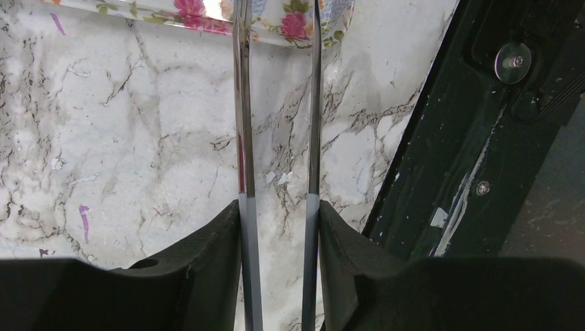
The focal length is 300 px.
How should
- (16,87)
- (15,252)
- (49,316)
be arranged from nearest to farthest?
1. (49,316)
2. (16,87)
3. (15,252)

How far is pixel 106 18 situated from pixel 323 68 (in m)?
0.135

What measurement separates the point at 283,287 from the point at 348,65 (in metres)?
0.172

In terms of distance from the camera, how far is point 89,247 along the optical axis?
201 millimetres

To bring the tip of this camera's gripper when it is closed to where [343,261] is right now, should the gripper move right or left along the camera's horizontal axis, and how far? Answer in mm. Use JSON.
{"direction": "right", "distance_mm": 20}

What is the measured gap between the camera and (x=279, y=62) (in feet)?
0.642

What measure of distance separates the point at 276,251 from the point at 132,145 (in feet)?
0.406

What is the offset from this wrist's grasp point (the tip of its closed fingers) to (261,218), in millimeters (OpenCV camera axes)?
(-17, 17, 68)

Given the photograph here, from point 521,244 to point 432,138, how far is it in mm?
136

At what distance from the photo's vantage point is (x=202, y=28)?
0.169 metres

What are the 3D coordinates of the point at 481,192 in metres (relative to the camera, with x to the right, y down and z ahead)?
(0.151, 0.019, 0.242)

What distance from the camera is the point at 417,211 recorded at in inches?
9.43

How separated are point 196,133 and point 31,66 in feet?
0.324

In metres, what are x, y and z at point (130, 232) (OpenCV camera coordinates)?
(-0.113, 0.043, 0.203)

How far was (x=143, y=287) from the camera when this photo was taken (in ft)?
0.149

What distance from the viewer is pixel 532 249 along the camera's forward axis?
0.266m

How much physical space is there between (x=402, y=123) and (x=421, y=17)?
0.240ft

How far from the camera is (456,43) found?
8.39 inches

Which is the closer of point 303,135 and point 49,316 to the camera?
point 49,316

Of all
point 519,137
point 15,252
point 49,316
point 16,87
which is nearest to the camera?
point 49,316

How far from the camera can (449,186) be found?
239 mm

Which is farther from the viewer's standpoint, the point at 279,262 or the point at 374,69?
the point at 279,262

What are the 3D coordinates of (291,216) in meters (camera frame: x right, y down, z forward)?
(-0.003, 0.035, 0.221)

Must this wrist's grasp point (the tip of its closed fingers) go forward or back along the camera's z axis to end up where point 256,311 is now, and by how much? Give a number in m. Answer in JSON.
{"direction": "back", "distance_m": 0.028}

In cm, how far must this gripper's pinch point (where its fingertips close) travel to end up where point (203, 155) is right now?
8.0

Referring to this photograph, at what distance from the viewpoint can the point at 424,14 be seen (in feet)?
0.674
